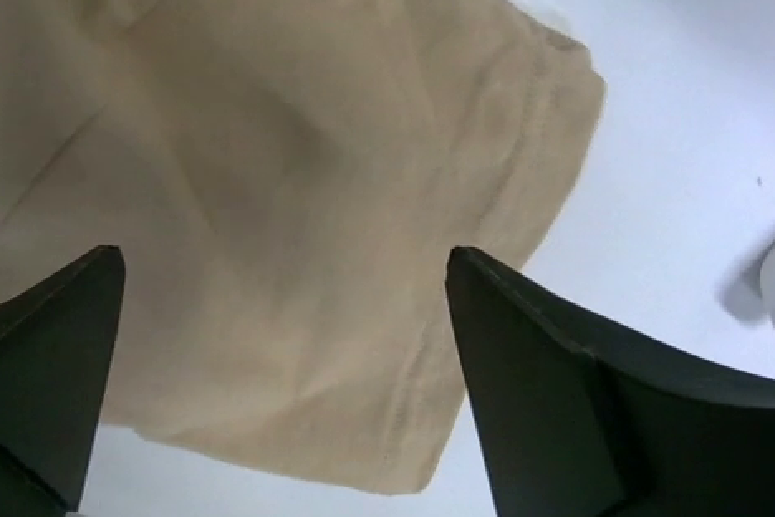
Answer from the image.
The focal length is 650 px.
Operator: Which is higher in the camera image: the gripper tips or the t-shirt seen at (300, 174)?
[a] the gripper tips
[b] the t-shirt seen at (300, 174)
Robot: b
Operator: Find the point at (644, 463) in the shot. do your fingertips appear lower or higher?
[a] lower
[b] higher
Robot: b
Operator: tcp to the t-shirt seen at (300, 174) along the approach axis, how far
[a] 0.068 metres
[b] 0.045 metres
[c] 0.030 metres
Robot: b
